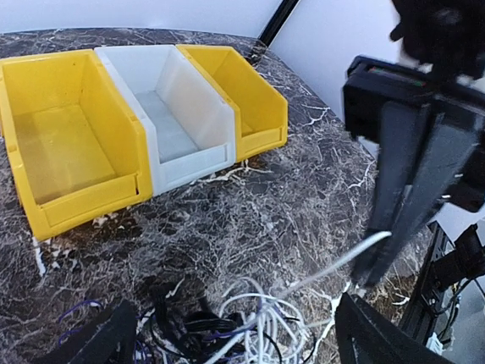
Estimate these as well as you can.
Operator: To center the gripper on the white bin at (189,122), go left or right?
Robot: left
Operator: If I wanted my jaws lined up with the yellow bin at (76,141), how far would I slide sideways in millimeters? Roughly is fine. Leave out the unit. Positive means right.
Robot: -178
Operator: remaining gripper advance to the white bin at (189,122) in millimeters? Roughly is fine. Leave out the unit.
Robot: 308
Operator: What's the distance from my viewpoint to the yellow bin at (76,141) in millimeters? Roughly is fine. Leave out the unit.
Robot: 298
